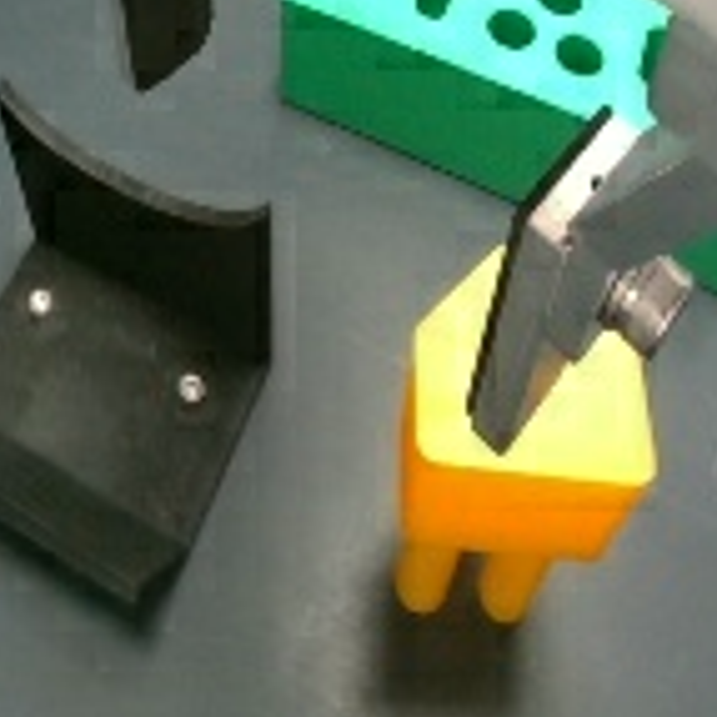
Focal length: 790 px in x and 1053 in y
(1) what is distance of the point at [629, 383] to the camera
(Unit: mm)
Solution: 225 mm
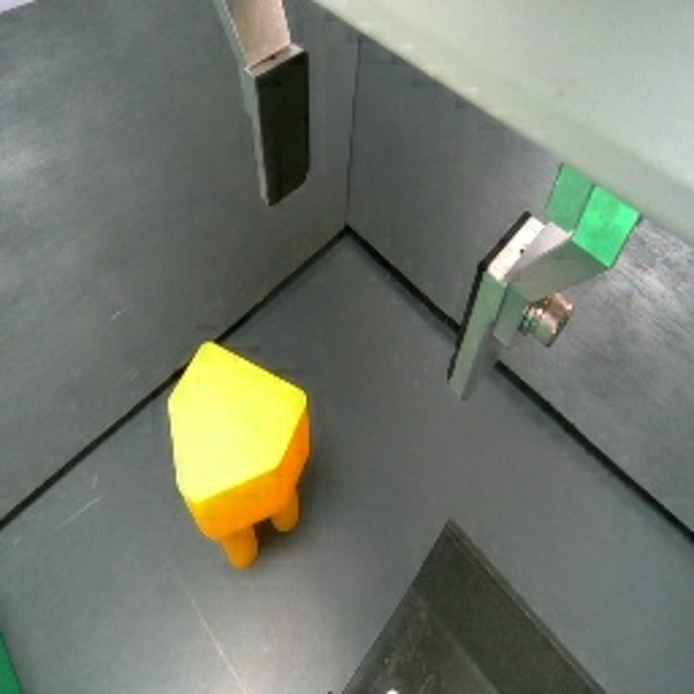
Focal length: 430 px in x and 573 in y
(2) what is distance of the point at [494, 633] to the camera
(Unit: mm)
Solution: 235 mm
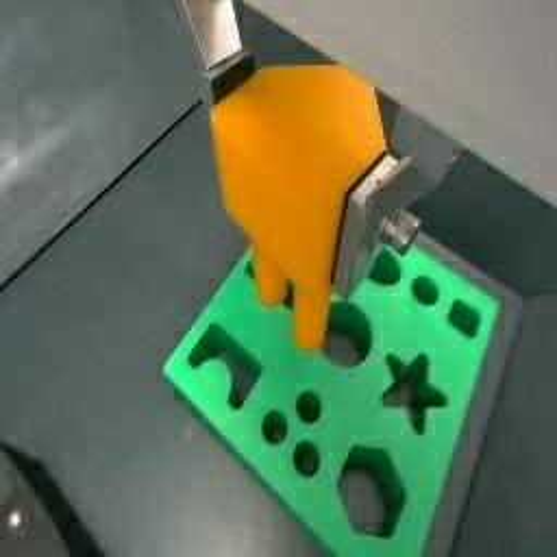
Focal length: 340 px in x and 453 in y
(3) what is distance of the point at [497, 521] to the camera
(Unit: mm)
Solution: 274 mm
